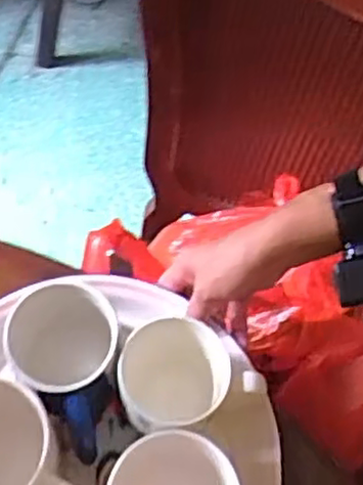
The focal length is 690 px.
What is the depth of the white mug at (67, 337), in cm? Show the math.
Edge pixels: (3, 337), (118, 337)
Real span ~ 9.0 cm
Apparent span = 118 - 3 = 115 px
Depth = focal length * real span / apparent span = 690 * 9.0 / 115 = 54.0 cm
